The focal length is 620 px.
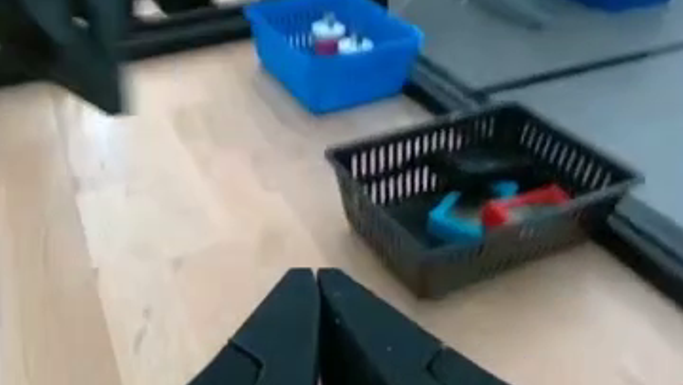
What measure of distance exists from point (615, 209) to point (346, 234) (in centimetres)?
16.3

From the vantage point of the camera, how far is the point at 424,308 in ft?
1.174

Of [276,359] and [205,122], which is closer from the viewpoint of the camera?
[276,359]

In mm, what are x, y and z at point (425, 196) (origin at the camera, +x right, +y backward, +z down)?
(56, -434, 3)

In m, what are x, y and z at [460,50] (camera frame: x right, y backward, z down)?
(0.480, -2.644, -0.591)

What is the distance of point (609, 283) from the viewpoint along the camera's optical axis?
381mm

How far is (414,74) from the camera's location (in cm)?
56.2

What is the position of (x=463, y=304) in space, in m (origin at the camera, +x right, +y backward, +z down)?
(0.068, -0.362, 0.063)

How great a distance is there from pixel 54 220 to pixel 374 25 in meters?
0.339

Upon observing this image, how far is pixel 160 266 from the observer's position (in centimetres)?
37.4

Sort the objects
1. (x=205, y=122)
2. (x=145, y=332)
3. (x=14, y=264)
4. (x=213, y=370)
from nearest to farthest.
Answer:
(x=213, y=370)
(x=145, y=332)
(x=14, y=264)
(x=205, y=122)

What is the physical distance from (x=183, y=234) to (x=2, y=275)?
11.6 cm

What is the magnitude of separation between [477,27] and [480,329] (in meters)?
2.679

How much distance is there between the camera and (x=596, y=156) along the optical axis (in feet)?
1.310

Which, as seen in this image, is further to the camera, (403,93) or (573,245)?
(403,93)

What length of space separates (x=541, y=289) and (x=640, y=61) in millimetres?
2485

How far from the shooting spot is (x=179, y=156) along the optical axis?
0.474m

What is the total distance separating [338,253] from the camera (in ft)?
1.287

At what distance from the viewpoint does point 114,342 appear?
1.066ft

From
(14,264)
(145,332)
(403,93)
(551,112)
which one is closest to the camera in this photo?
(145,332)

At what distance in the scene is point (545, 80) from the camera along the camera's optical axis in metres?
2.419

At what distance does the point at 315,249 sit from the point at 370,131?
15.3 cm

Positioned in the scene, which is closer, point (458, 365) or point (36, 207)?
point (458, 365)
